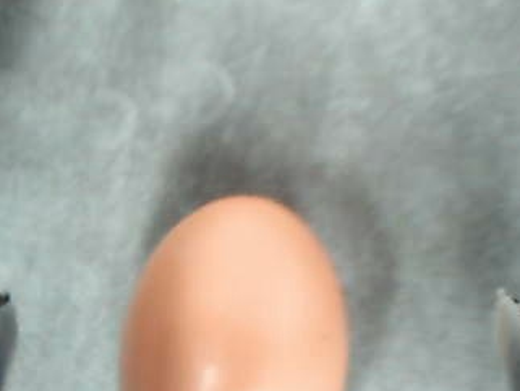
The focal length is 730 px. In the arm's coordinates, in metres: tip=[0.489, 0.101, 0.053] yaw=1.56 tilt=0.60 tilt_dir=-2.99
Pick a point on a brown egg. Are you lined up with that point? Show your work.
Brown egg: at (234, 349)
Going straight down, the gripper lands at: (269, 314)
Gap right in the picture ≈ -0.005 m
Gap up in the picture ≈ -0.006 m
Picture right, in the arm's axes = (cos(yaw), sin(yaw)) = (cos(1.56), sin(1.56)) = (0.011, 1.000)
Picture up, in the arm's axes = (-sin(yaw), cos(yaw)) = (-1.000, 0.011)
Move = gap right × picture right + gap up × picture up = -0.005 × (0.011, 1.000) + (-0.006) × (-1.000, 0.011) = (0.006, -0.005) m
New position = tip + move = (0.489, 0.101) + (0.006, -0.005) = (0.495, 0.096) m
Distance to move = √(0.006² + (-0.005)²) = 0.008 m
Lined up (within 0.02 m)? 0.008 < 0.02, so yes
